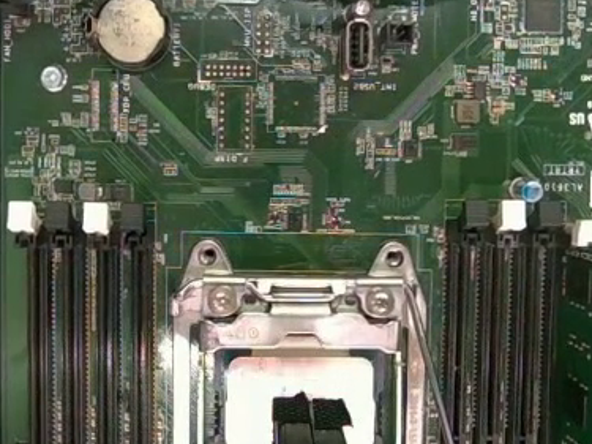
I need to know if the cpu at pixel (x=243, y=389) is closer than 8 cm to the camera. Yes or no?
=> No.
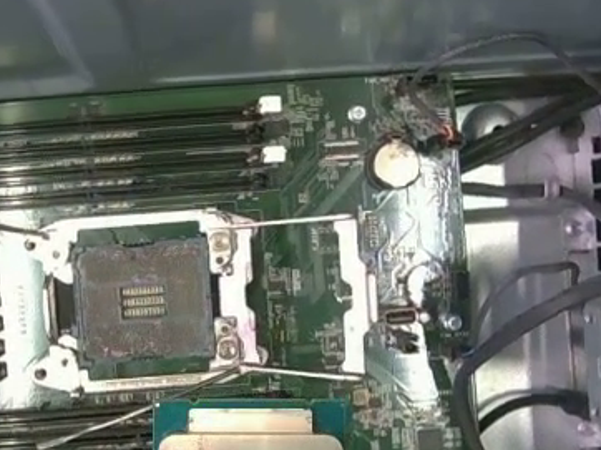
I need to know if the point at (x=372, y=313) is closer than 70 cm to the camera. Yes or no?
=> Yes.
